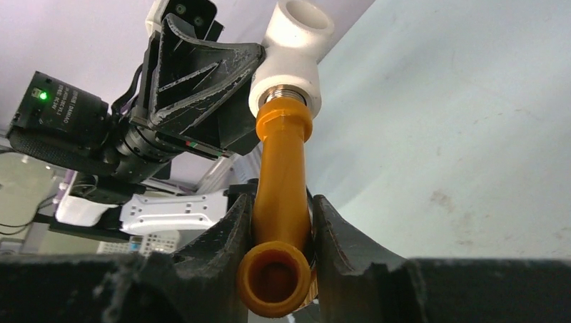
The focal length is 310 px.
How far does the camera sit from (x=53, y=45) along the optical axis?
514 mm

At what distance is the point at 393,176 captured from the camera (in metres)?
0.465

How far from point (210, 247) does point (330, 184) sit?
46.7 centimetres

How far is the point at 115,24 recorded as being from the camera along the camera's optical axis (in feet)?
1.722

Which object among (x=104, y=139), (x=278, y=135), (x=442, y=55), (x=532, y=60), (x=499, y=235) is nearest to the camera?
(x=278, y=135)

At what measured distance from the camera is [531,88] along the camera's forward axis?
1.244 feet

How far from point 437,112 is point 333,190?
0.669 ft

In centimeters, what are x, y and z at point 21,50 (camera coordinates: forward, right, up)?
(50.5, -43.6, 18.4)

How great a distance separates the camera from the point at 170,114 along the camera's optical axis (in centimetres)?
18.4

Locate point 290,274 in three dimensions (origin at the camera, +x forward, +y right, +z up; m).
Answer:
(0.100, 0.002, -0.037)

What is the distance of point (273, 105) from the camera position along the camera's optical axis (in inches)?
5.86

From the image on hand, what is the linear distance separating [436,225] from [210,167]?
59.0 cm

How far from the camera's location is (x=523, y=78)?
0.388 meters

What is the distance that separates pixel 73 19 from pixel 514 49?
0.664m

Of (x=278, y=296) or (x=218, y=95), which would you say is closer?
(x=278, y=296)

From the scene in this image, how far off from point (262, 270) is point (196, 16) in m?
0.250

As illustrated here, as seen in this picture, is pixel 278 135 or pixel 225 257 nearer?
pixel 225 257

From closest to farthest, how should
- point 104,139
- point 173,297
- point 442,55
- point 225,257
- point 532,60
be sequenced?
point 173,297 < point 225,257 < point 104,139 < point 532,60 < point 442,55

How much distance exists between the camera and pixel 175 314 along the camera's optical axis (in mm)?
51

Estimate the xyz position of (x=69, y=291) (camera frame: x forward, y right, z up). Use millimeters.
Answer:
(32, -23, -14)

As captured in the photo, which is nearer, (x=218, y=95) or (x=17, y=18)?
(x=218, y=95)

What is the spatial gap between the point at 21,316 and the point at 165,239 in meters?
0.839

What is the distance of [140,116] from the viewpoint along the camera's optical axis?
0.636ft
